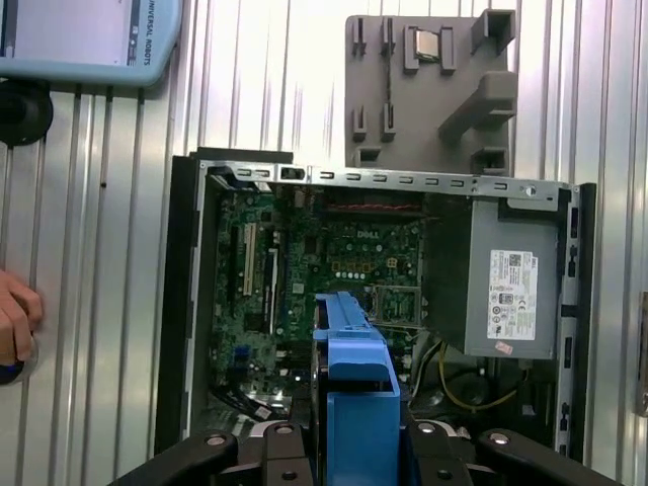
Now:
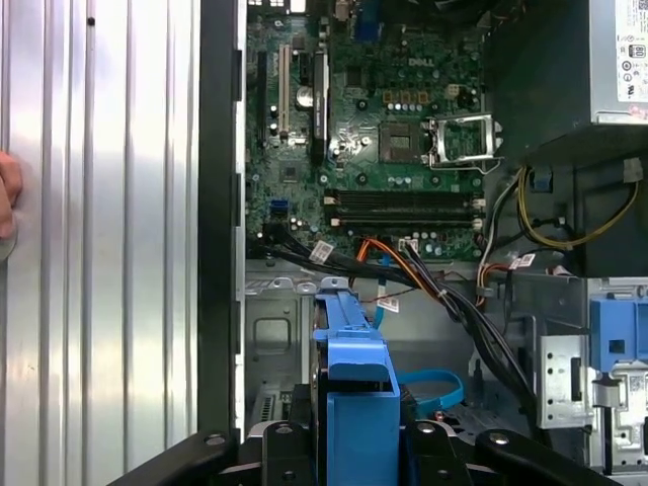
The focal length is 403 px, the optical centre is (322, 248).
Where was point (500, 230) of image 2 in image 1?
[427, 377]
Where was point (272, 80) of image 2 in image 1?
[242, 247]
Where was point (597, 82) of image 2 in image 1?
[472, 323]
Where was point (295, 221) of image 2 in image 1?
[253, 366]
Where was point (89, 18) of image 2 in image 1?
[102, 183]
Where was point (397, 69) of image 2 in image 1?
[346, 241]
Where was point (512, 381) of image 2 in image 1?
out of view
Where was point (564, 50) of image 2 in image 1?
[458, 280]
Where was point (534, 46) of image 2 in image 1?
[446, 256]
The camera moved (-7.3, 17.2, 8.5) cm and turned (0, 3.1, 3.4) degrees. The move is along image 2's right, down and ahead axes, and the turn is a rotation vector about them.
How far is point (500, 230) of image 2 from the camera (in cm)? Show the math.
In image 1: (427, 377)
Lens distortion: small
With the camera's turn undone = (427, 377) rotated by (0, -3.1, -3.4) degrees = (411, 370)
Disparity in y = 370 − 230 = 140 px
Pixels from centre = 370 − 248 = 122 px
Depth = (focal length × move down − pixels from centre × move ahead) / disparity = (403 × 17.2 − 122 × 8.5) / 140 = (6931.6 − 1037) / 140 = 5894.6 / 140 = 42.1 cm
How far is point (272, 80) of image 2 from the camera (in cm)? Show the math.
In image 1: (242, 247)
Lens distortion: small
With the camera's turn undone = (242, 247) rotated by (0, -3.1, -3.4) degrees = (219, 252)
Disparity in y = 252 − 80 = 172 px
Pixels from centre = 252 − 248 = 4 px
Depth = (focal length × move down − pixels from centre × move ahead) / disparity = (403 × 17.2 − 4 × 8.5) / 172 = (6931.6 − 34) / 172 = 6897.6 / 172 = 40.1 cm
